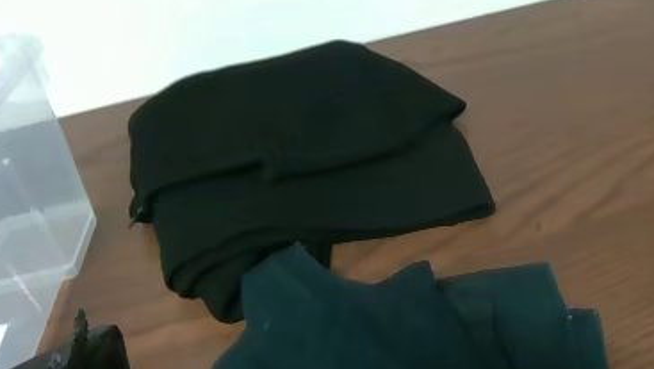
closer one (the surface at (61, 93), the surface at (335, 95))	The surface at (335, 95)
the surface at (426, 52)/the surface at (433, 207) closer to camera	The surface at (433, 207)
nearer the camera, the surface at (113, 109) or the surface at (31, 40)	The surface at (31, 40)
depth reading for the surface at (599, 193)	33.7 cm
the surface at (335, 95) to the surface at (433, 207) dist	13.2 cm
